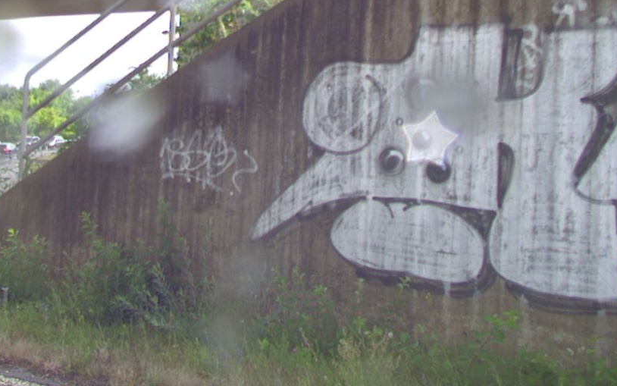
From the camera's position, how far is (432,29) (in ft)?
18.9

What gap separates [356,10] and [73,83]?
3.15 metres

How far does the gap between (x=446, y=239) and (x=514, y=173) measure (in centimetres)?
65

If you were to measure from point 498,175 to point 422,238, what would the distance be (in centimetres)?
70

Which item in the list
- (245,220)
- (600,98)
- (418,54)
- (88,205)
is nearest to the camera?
(600,98)

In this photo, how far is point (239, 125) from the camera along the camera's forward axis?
660 centimetres

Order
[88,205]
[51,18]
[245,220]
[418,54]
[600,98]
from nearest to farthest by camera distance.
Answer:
[600,98]
[418,54]
[245,220]
[88,205]
[51,18]

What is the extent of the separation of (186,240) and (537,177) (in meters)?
2.92

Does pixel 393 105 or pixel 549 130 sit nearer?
pixel 549 130

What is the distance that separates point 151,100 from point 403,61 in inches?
95.2

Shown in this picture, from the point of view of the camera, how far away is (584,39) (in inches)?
210

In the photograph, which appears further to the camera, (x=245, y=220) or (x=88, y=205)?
(x=88, y=205)

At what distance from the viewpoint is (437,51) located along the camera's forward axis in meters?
5.78

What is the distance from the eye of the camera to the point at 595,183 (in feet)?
17.3

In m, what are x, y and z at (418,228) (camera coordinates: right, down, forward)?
(0.78, 0.25, 5.88)

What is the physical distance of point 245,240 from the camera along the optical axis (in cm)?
649

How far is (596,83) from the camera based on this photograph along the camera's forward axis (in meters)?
5.28

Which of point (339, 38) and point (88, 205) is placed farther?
point (88, 205)

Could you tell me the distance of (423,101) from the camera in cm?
583

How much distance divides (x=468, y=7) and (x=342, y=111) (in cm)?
120

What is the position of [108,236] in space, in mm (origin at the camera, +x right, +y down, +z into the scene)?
(-1910, 419, 7059)

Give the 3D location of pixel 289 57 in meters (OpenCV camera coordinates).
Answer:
(-0.16, -1.10, 6.33)

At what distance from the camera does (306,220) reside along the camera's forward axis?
628 centimetres
